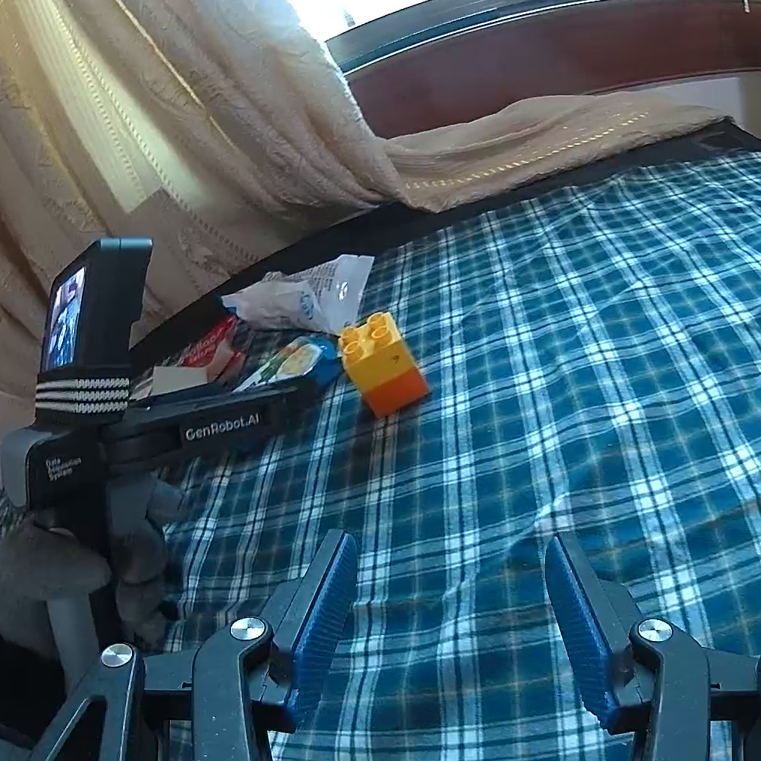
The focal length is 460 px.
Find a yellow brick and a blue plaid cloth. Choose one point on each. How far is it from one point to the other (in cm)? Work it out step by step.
Yellow brick: pixel (373, 349), depth ≈ 22.3 cm
Blue plaid cloth: pixel (594, 336), depth ≈ 22.1 cm
Difference across the image ≈ 11.0 cm
Depth difference = 22.3 - 22.1 = 0.2 cm
Total distance = sqrt(difference across the image^2 + depth difference^2) = sqrt(11.0^2 + 0.2^2) = 11.0 cm
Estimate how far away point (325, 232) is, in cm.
47.7
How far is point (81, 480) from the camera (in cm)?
13.3
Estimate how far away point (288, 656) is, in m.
0.072
